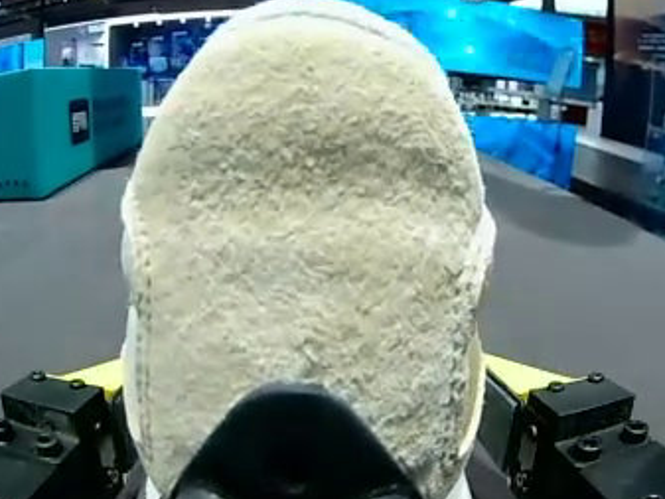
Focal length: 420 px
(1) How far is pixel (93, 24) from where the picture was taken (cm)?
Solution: I'd say 402.9 cm.
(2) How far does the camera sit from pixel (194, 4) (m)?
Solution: I'd estimate 4.359 m.
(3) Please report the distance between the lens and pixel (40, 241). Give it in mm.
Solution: Looks like 272 mm.
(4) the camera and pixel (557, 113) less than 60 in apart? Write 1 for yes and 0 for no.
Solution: 0
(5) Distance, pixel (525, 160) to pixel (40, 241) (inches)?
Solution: About 104.6 in.
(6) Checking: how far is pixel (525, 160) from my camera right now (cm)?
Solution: I'd estimate 242.1 cm.
